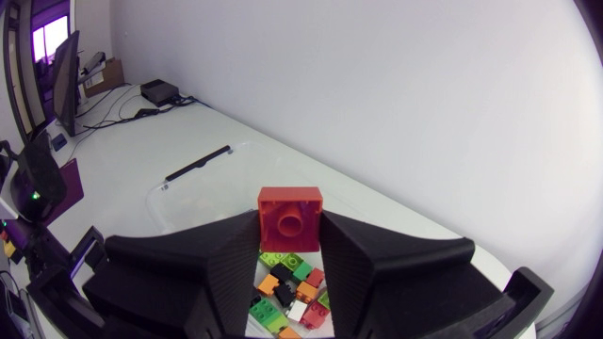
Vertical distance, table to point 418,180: 8.0 centimetres
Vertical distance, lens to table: 36.9 centimetres
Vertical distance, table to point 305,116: 10.8 centimetres
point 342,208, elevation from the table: 16.9 centimetres
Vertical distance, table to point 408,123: 20.0 centimetres
